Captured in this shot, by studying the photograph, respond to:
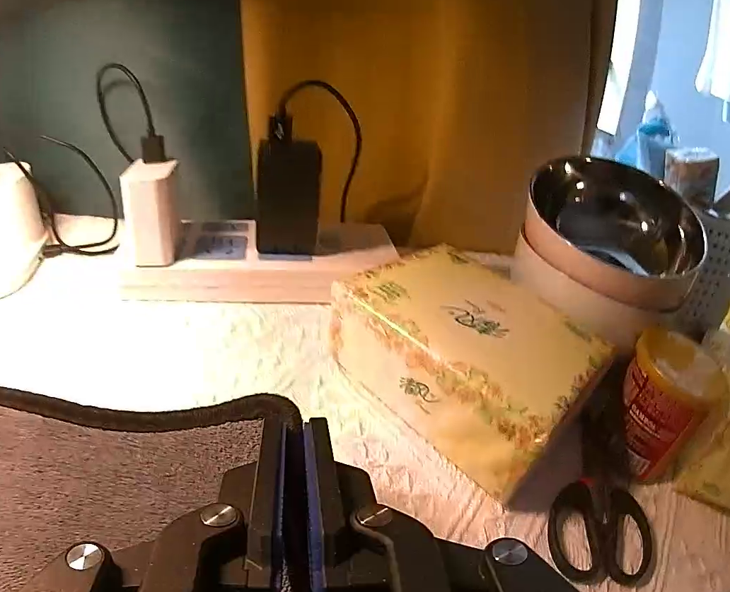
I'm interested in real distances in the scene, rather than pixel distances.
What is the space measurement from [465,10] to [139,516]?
309 mm

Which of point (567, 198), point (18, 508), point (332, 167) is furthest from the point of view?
point (332, 167)

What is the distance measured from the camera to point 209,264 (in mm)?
254

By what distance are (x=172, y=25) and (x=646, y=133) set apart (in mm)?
359

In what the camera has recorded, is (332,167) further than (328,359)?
Yes

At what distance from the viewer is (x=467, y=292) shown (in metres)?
0.213

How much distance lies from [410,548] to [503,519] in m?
0.122

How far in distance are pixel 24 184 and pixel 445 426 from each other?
1.062 ft

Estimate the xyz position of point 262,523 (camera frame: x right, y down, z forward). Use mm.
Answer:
(-17, 41, 69)

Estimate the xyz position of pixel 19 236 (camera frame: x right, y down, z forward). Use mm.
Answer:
(-256, -49, 250)

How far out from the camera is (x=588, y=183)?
0.816ft

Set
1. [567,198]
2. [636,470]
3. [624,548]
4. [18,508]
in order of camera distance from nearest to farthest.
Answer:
[18,508], [624,548], [636,470], [567,198]

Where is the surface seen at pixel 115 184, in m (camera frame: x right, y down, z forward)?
(-0.192, -0.091, 0.294)

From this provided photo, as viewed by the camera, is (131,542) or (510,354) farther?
(510,354)

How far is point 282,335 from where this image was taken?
0.245 metres

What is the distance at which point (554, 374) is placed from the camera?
0.170 m

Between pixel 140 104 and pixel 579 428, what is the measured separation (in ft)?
1.143

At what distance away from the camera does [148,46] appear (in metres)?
0.238

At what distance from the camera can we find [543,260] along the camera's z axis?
22.3 centimetres

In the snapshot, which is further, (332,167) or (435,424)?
(332,167)

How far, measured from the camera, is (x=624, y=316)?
7.65 inches

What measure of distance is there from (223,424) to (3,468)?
0.332 ft

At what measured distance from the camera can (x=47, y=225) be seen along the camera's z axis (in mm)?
290
